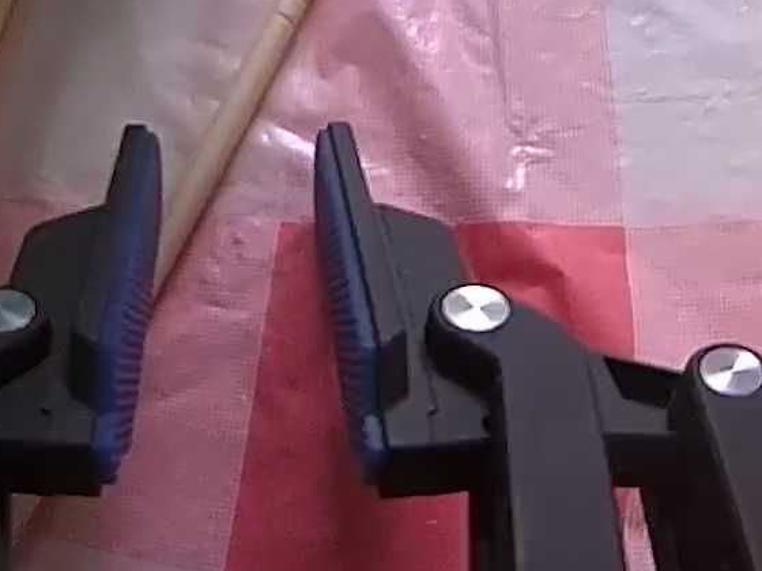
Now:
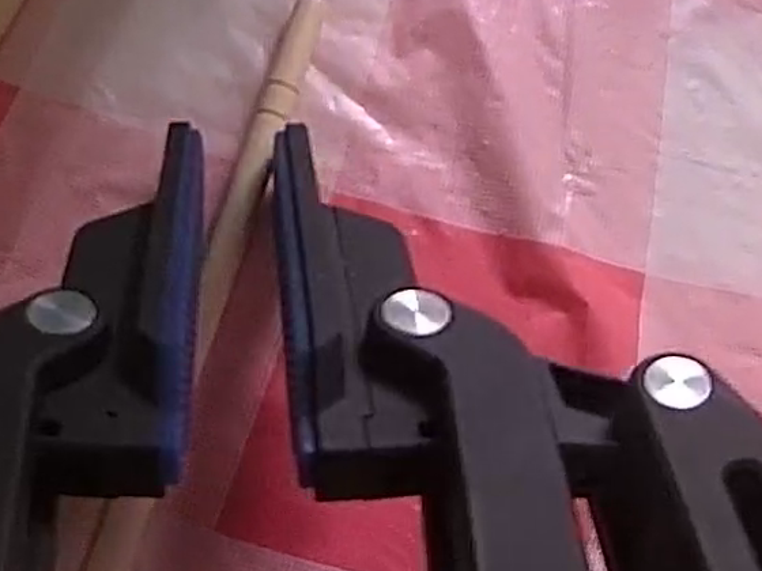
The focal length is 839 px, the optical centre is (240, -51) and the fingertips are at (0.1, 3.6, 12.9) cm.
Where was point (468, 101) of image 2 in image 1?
[400, 101]
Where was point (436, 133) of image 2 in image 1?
[374, 141]
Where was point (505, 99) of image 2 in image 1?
[436, 90]
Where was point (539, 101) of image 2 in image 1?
[473, 82]
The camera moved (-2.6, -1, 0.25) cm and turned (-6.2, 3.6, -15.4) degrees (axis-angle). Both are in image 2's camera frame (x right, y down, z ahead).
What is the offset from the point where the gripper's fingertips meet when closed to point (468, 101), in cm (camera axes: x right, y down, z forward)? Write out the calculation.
In image 1: (400, 101)
Lens distortion: small
Without the rotation = (400, 101) rotated by (6.2, -3.6, 15.4) degrees = (312, 38)
Shift in x = 312 - 468 = -156 px
Pixels from centre = 312 - 240 = 72 px
Depth = (focal length * move right - pixels from centre * move ahead) / shift = (839 * (-2.6) - 72 * 0.25) / (-156) = (-2181.4 - 18) / (-156) = -2199.4 / (-156) = 14.1 cm
Right of the camera: about 4.0 cm
Down from the camera: about 2.7 cm
Offset = (right, down, depth) - fingertips = (4.0, 2.7, 14.1) - (0.1, 3.6, 12.9) = (3.9, -0.9, 1.2) cm
If I closed now, would that point be between the fingertips? maybe
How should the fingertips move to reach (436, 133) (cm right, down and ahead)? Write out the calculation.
In image 1: (374, 141)
Lens distortion: small
Without the rotation = (374, 141) rotated by (6.2, -3.6, 15.4) degrees = (277, 68)
Shift in x = 277 - 436 = -159 px
Pixels from centre = 277 - 240 = 37 px
Depth = (focal length * move right - pixels from centre * move ahead) / shift = (839 * (-2.6) - 37 * 0.25) / (-159) = (-2181.4 - 9.25) / (-159) = -2190.65 / (-159) = 13.8 cm
Right of the camera: about 3.3 cm
Down from the camera: about 3.2 cm
Offset = (right, down, depth) - fingertips = (3.3, 3.2, 13.8) - (0.1, 3.6, 12.9) = (3.2, -0.4, 0.9) cm
If I closed now, would that point be between the fingertips? maybe
